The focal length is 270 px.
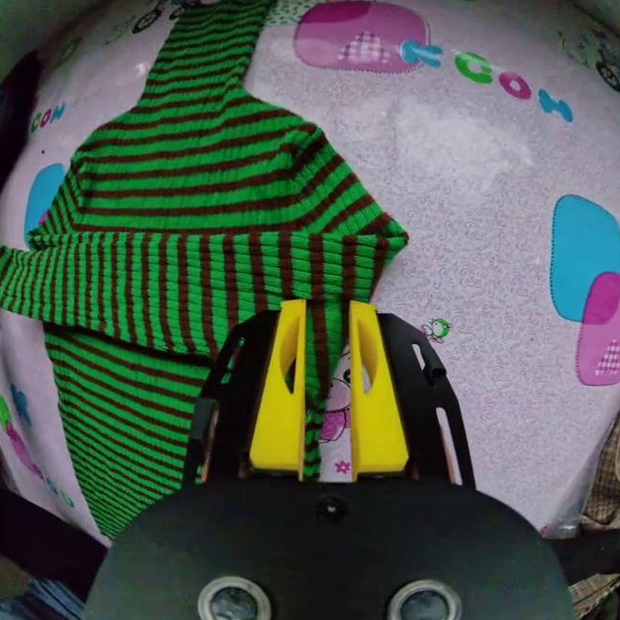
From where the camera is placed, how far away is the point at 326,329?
0.158 meters

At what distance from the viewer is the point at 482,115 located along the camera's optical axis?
0.144m

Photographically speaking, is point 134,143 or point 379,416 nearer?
point 379,416

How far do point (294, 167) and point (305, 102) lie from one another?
61 millimetres

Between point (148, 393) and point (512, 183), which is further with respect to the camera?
point (148, 393)

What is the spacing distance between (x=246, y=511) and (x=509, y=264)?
205 mm

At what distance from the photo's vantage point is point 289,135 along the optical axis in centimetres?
15.1

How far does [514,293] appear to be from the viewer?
15.7 centimetres

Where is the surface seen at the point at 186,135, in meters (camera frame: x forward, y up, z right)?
(0.174, 0.138, -0.102)

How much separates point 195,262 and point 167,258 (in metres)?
0.024

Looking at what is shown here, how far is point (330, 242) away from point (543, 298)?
169 millimetres

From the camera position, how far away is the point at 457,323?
0.547 ft

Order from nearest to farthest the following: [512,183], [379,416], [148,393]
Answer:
1. [379,416]
2. [512,183]
3. [148,393]

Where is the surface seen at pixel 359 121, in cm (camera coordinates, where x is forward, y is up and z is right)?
(16.0, 13.4, 3.3)

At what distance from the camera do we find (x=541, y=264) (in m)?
0.151

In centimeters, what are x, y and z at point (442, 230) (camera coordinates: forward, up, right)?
(16.1, 5.3, 8.9)

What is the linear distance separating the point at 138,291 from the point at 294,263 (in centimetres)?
11.9

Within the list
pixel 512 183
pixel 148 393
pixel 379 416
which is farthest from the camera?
pixel 148 393

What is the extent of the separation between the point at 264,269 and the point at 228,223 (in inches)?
2.00

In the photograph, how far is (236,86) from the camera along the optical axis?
0.157 m

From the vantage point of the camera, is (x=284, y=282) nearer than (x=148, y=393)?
Yes

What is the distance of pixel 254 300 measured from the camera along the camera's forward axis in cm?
16.2

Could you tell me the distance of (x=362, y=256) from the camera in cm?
14.4
